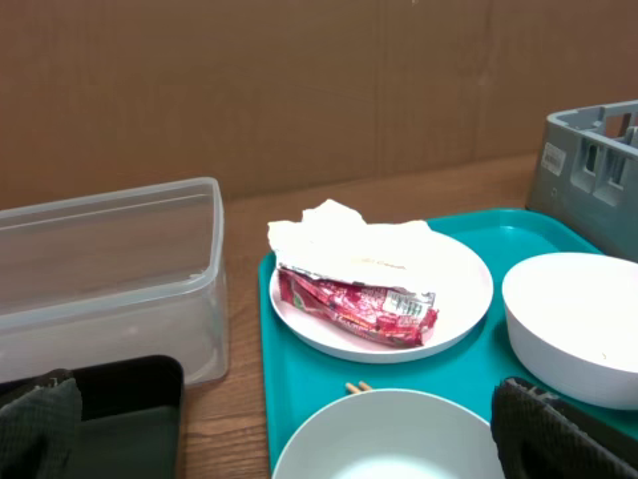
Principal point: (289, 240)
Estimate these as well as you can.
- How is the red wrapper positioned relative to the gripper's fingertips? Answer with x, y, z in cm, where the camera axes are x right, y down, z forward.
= [6.9, 2.2, 23.7]
